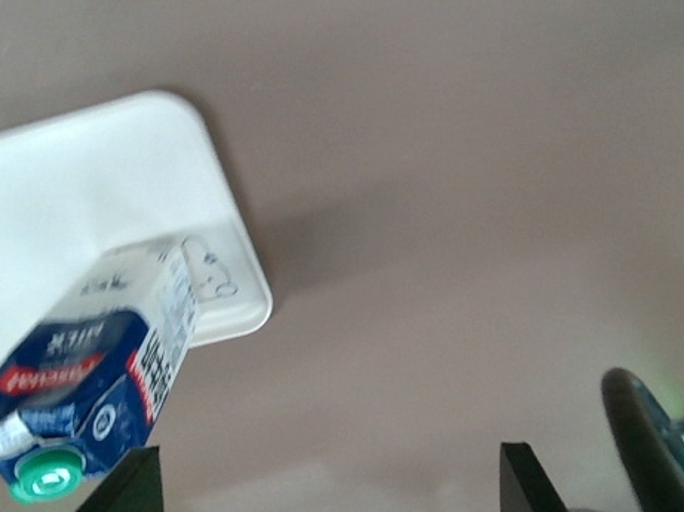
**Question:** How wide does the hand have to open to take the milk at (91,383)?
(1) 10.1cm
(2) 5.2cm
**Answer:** 1

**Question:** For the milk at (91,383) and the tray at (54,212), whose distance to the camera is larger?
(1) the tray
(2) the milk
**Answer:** 1

